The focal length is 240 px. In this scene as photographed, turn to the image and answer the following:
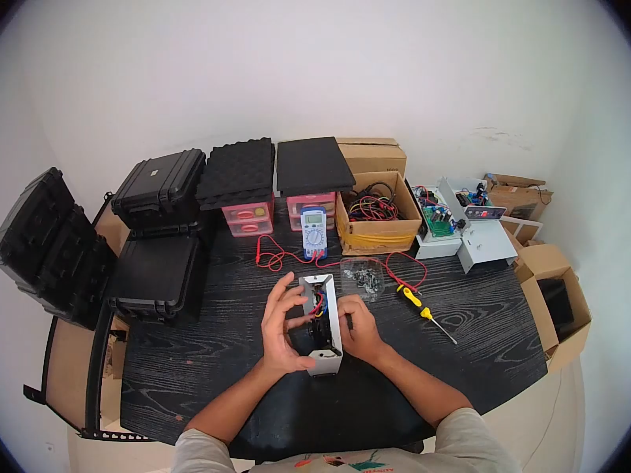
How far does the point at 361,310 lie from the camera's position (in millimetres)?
391

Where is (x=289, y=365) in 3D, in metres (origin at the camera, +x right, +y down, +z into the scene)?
(-0.038, 0.193, 0.324)

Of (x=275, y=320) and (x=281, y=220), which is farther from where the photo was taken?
(x=281, y=220)

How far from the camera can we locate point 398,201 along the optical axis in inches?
27.09

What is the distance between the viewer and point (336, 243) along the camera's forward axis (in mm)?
700

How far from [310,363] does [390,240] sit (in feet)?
1.35

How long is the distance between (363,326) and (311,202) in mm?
373

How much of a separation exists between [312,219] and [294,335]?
0.30 metres

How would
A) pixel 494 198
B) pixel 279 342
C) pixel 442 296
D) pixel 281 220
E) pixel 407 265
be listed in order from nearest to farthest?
pixel 279 342, pixel 442 296, pixel 407 265, pixel 281 220, pixel 494 198

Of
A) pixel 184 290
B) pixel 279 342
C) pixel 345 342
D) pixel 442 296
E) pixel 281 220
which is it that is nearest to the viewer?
pixel 279 342

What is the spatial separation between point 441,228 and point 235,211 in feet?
1.95

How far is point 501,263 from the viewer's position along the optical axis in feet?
2.01

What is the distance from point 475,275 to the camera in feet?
1.96

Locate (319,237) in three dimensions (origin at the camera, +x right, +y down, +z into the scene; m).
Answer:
(0.011, 0.002, 0.640)

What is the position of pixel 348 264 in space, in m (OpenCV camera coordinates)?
(0.088, 0.075, 0.637)

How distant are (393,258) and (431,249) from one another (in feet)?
0.37

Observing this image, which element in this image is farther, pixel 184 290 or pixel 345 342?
pixel 184 290

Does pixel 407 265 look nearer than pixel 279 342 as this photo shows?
No

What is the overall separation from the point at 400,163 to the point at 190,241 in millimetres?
903

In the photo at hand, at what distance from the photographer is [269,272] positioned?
64.2 centimetres

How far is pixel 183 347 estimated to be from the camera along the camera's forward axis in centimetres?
49.3

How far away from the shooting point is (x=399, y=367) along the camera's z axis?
1.280 ft

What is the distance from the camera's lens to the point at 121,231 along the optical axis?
2.203ft
